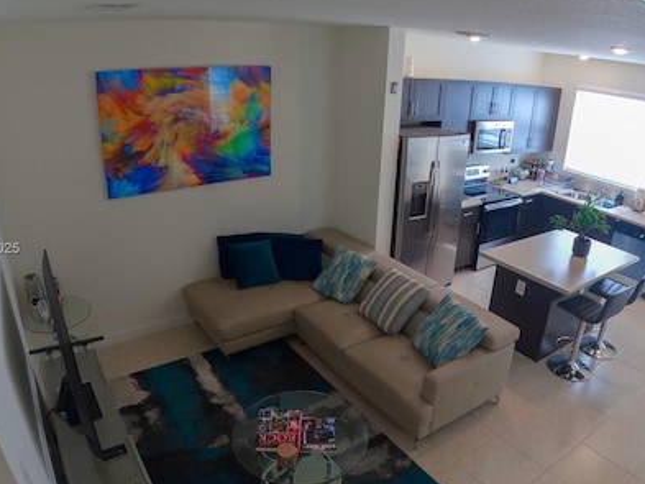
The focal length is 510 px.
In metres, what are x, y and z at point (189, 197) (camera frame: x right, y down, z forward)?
(-1.20, -0.40, 4.67)

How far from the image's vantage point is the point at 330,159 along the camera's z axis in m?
5.40

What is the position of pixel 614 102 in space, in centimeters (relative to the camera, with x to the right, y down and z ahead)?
(367, -175, 637)

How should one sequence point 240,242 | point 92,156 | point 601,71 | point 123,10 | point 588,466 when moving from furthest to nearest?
point 601,71
point 240,242
point 92,156
point 588,466
point 123,10

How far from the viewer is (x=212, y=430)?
3682 mm

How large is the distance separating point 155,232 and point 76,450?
6.96ft

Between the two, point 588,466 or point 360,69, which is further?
point 360,69

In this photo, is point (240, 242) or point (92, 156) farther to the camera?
point (240, 242)

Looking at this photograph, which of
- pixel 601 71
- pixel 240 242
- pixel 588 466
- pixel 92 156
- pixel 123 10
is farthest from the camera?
pixel 601 71

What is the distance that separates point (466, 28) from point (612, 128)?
4303 mm

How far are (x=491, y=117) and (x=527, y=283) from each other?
251cm

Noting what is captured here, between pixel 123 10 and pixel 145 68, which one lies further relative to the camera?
pixel 145 68

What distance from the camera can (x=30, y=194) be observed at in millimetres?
3962

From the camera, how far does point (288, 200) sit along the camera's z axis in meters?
5.27

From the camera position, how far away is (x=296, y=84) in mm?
4937

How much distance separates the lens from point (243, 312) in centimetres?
440

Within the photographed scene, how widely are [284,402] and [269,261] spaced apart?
1.66 meters

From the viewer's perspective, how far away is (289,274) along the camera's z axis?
4.92 m

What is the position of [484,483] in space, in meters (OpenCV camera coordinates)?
(1.07, 1.59, 3.32)

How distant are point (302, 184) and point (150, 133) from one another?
1.62 meters

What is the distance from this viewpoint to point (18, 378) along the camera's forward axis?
2.46m

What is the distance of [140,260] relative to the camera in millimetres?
4594

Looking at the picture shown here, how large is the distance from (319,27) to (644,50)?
2822 millimetres
